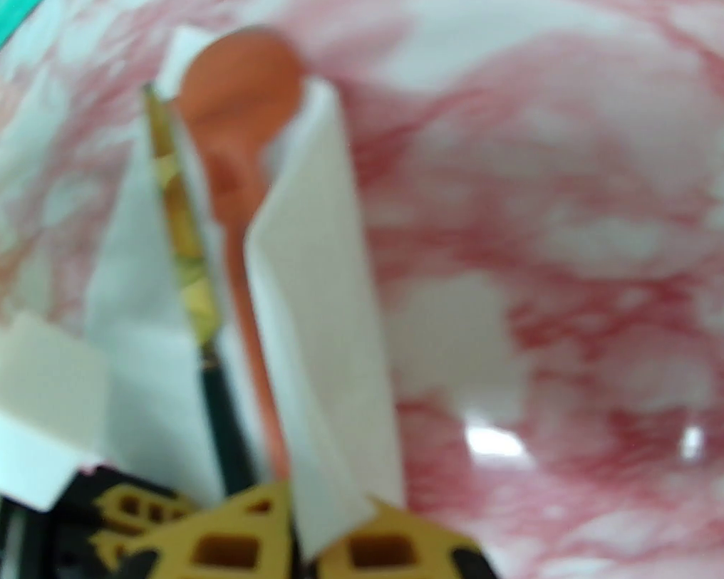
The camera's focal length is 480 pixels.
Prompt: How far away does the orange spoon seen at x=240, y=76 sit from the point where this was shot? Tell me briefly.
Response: The distance between the lens and the orange spoon seen at x=240, y=76 is 5 inches.

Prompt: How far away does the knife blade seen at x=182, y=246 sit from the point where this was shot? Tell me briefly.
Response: The distance between the lens and the knife blade seen at x=182, y=246 is 6 inches.

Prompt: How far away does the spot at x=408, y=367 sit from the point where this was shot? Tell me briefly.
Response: The distance between the lens and the spot at x=408, y=367 is 5 inches.

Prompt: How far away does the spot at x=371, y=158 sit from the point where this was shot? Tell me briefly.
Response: The distance between the lens and the spot at x=371, y=158 is 5 inches.

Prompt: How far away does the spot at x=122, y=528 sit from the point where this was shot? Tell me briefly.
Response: The distance between the lens and the spot at x=122, y=528 is 6 inches.

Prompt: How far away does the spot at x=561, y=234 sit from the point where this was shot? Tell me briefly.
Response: The distance between the lens and the spot at x=561, y=234 is 4 inches.

